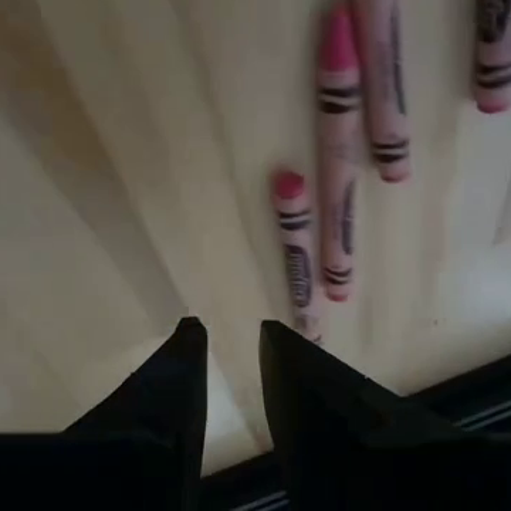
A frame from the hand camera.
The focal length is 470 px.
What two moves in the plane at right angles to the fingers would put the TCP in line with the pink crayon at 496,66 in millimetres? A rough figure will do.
The alignment correction needed for the pink crayon at 496,66 in the gripper's frame is 66 mm right and 60 mm up.
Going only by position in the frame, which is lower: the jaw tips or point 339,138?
The jaw tips are lower in the frame.
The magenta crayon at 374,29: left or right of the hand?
The side of the gripper that the magenta crayon at 374,29 is on is the right.
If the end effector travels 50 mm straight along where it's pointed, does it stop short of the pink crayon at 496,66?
no
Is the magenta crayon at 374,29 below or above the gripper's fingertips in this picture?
In the picture, the magenta crayon at 374,29 is above the gripper's fingertips.
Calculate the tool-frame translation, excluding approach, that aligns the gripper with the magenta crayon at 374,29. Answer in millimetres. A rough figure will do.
The alignment correction needed for the magenta crayon at 374,29 in the end effector's frame is 31 mm right and 67 mm up.
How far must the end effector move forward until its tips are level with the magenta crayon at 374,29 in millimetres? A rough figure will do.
The along-axis distance from the fingertips to the magenta crayon at 374,29 works out to 22 mm.
